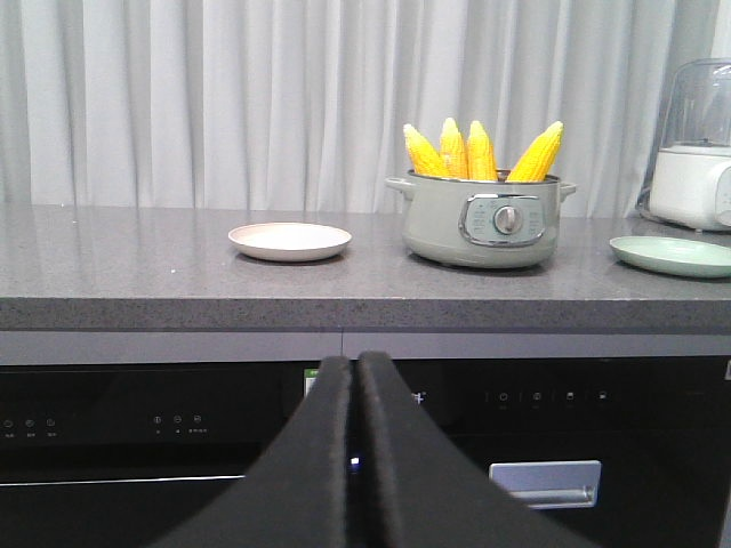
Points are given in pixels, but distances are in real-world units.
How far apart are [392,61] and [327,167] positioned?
0.904ft

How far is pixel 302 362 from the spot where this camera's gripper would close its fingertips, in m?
0.607

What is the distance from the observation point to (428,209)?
32.99 inches

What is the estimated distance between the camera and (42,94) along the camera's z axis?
121.1 cm

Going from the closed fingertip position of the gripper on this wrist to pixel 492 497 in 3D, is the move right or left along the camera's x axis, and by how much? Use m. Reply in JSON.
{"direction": "right", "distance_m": 0.017}

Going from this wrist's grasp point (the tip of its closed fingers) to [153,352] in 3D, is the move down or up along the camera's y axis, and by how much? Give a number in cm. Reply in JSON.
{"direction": "down", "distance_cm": 9.5}

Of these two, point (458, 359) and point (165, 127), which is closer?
point (458, 359)

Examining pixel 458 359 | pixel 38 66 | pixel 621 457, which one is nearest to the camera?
pixel 458 359

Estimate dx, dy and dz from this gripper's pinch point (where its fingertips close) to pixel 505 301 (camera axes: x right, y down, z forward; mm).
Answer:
(191, 35, 585)

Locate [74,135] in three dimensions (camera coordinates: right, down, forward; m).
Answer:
(-0.603, -0.250, 1.246)

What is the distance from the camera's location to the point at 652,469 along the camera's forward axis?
822 millimetres

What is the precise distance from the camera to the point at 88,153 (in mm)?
1238

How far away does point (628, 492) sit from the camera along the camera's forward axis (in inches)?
32.55

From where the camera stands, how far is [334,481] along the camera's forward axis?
7.3 cm

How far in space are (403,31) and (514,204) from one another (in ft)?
2.042

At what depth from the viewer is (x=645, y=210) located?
4.454ft

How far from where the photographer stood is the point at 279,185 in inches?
52.40

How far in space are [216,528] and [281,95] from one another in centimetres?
123.6

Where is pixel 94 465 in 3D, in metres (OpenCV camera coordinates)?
(-0.324, 0.272, 0.722)

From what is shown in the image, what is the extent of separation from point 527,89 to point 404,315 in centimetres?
81.9

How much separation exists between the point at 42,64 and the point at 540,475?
1.218 meters

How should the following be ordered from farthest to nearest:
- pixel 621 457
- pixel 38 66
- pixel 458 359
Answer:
1. pixel 38 66
2. pixel 621 457
3. pixel 458 359

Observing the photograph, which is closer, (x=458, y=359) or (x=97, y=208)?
(x=458, y=359)

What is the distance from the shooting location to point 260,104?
1.254 meters

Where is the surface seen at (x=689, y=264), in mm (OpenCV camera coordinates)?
(485, 21, 822)

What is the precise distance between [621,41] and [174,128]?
1.026 meters
